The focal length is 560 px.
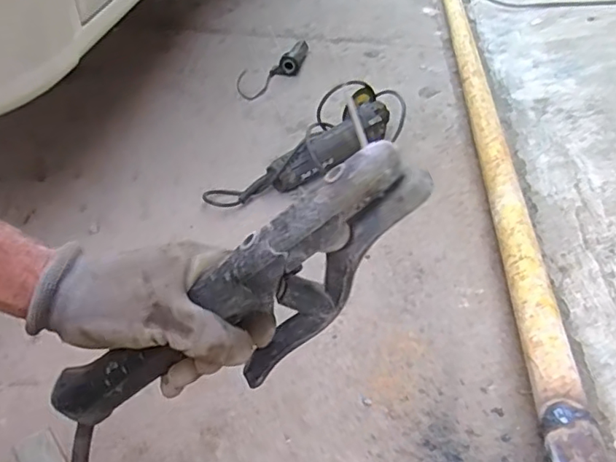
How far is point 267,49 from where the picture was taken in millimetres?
1449

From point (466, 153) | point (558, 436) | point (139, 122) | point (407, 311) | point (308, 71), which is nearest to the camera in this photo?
point (558, 436)

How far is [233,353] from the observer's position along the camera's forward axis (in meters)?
0.338

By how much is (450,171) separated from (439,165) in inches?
1.07

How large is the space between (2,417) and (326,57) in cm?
106.3

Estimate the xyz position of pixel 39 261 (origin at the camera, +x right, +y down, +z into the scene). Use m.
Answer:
(-0.160, 0.018, 0.336)

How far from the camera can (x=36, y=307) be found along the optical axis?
0.336 meters

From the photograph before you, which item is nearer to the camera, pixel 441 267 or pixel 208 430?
pixel 208 430

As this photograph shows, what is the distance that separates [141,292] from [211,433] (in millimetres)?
335

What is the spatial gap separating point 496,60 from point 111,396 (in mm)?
1226

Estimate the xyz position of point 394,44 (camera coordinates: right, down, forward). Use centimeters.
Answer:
(22.5, -48.5, 146.3)

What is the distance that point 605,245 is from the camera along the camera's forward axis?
783 mm

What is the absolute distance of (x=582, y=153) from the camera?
3.132 feet

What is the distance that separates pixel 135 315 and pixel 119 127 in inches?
36.14

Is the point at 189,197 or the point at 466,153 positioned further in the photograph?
the point at 466,153

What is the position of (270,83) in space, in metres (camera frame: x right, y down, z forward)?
(-0.084, -0.335, 1.279)

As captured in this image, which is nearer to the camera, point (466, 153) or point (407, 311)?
point (407, 311)

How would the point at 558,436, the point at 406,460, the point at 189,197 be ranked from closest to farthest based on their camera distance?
the point at 558,436 < the point at 406,460 < the point at 189,197

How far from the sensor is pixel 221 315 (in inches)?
13.57

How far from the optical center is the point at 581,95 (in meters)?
1.093

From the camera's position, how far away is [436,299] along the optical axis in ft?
2.503

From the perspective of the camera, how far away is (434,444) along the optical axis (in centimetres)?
59.6

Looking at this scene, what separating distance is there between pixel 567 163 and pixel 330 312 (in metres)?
0.743
